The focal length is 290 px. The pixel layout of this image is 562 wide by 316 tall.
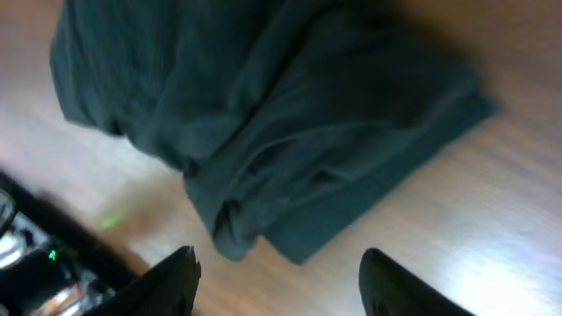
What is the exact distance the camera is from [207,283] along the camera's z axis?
0.989 ft

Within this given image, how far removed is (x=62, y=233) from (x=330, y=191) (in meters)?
0.380

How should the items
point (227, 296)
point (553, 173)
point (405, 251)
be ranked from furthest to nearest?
1. point (227, 296)
2. point (405, 251)
3. point (553, 173)

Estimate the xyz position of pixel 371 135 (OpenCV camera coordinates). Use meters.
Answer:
(0.052, -0.012, 0.160)

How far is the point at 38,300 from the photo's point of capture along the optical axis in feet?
1.061

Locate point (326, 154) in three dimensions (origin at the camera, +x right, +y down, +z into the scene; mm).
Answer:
(29, -2, 172)

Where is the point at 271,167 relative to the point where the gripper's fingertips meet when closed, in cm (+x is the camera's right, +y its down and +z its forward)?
(-0.4, -2.9, 8.8)

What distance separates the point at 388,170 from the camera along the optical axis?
6.91 inches

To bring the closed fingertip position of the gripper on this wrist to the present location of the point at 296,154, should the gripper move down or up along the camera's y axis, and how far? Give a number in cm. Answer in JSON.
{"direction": "up", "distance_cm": 3.6}

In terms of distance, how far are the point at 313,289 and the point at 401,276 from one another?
0.192m

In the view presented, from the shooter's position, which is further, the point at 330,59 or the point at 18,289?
the point at 18,289

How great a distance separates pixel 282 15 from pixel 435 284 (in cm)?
20.3

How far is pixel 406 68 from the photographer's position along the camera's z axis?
153 mm

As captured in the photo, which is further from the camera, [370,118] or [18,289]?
[18,289]

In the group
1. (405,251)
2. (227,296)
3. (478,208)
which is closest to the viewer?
(478,208)

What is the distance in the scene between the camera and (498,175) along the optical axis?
15.9cm

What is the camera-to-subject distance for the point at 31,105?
1.086ft

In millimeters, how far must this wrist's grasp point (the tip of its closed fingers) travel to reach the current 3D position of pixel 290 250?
129

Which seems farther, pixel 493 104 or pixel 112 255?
pixel 112 255

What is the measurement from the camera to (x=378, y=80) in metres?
0.156

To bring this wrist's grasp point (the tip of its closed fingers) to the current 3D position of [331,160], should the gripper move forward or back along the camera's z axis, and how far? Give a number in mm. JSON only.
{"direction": "forward", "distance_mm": 77}

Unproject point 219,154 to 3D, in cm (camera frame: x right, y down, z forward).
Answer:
(-4.1, -0.2, 20.0)

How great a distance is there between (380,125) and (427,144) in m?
0.032

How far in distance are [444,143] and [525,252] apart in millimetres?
81

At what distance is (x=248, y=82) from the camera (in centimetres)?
17.4

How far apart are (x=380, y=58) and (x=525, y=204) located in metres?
0.115

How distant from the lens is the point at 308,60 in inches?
6.39
